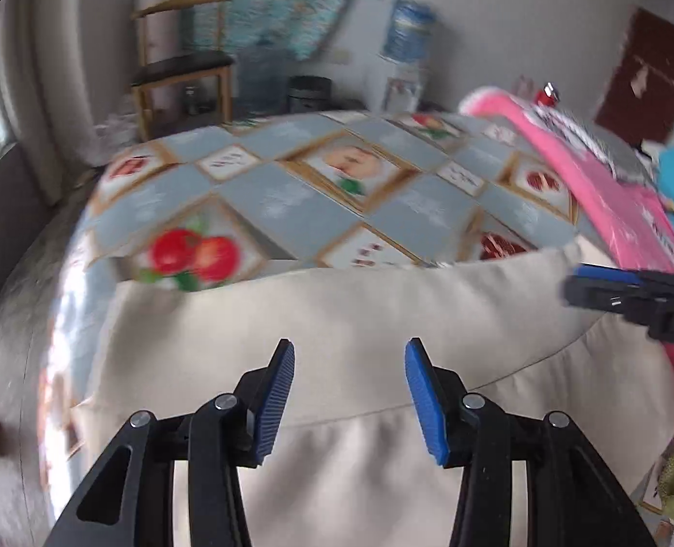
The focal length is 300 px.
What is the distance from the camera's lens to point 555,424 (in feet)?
0.190

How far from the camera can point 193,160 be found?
0.311 m

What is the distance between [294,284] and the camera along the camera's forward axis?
0.182 meters

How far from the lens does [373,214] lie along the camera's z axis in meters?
0.281

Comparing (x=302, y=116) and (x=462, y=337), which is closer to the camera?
(x=462, y=337)

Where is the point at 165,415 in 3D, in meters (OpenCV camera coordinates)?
(-0.094, 0.076, 0.128)

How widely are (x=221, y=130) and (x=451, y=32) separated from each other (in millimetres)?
1811

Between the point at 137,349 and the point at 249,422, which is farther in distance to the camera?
the point at 137,349

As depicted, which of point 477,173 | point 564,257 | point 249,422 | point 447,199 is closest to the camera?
point 249,422

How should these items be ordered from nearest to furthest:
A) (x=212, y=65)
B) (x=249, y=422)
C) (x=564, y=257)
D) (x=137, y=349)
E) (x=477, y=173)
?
1. (x=249, y=422)
2. (x=137, y=349)
3. (x=564, y=257)
4. (x=477, y=173)
5. (x=212, y=65)

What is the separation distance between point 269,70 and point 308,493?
1684 millimetres

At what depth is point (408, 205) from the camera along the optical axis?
0.298 meters

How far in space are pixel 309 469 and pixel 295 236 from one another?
0.183 meters

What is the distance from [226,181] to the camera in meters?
0.290

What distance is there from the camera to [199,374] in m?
0.146

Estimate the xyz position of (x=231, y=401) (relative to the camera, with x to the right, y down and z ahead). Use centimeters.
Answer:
(-3.0, 3.6, 7.6)

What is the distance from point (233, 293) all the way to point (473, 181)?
1.084ft

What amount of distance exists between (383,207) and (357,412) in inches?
8.18

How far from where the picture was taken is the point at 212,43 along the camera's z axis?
116.1 cm

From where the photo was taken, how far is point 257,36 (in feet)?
3.957

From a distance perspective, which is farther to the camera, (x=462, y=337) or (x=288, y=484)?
(x=462, y=337)

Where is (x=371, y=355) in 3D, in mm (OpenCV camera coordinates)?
(19, 45, 159)

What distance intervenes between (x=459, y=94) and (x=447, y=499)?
87.18 inches
